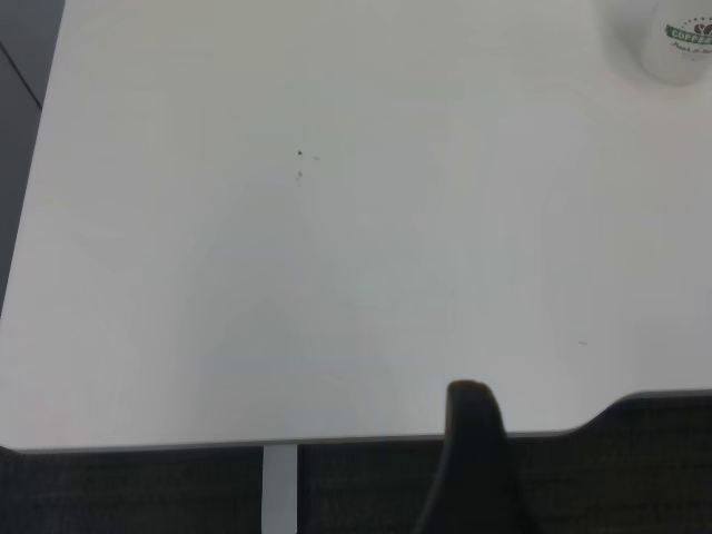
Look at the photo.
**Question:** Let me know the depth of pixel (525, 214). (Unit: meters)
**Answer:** The camera is 0.603 meters from pixel (525, 214).

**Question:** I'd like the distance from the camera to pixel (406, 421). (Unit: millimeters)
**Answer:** I'd say 538 millimeters.

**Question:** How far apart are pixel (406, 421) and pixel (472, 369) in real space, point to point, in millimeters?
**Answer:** Just about 67 millimeters.

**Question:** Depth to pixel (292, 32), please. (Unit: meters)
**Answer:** 0.700 meters or so.

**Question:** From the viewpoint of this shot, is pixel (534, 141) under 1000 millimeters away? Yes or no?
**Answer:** yes

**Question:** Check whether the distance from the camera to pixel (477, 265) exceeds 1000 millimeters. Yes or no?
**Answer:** no

